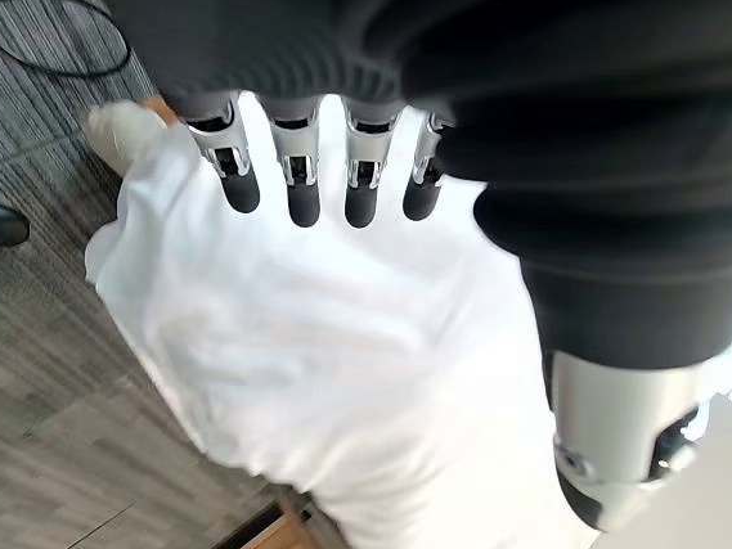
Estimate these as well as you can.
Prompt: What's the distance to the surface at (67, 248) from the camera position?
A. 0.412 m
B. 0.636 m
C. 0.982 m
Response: B

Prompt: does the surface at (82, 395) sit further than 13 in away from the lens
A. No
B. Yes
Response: B

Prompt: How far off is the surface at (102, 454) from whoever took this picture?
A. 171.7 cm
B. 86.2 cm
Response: B

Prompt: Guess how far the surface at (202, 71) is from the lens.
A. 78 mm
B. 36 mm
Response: A

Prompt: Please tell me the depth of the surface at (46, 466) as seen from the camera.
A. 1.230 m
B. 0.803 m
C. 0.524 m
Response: B

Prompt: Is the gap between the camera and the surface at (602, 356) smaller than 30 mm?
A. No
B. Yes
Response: A

